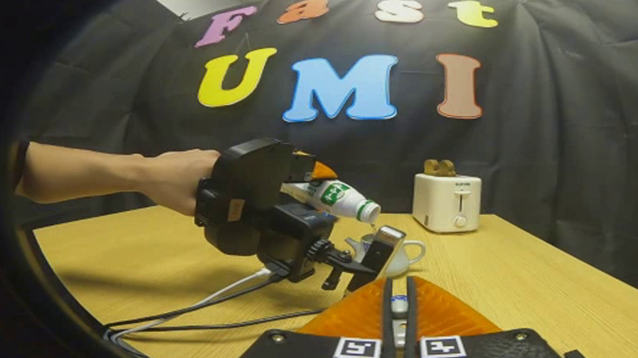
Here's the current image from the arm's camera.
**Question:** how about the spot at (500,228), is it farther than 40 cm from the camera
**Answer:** yes

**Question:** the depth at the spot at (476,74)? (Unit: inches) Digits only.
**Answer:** 25.1

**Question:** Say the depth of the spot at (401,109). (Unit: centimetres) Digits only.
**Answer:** 71.5

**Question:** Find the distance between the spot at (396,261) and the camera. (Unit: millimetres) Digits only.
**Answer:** 337

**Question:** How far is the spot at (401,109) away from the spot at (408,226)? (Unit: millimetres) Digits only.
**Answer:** 413

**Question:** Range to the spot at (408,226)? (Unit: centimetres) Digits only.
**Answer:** 59.7

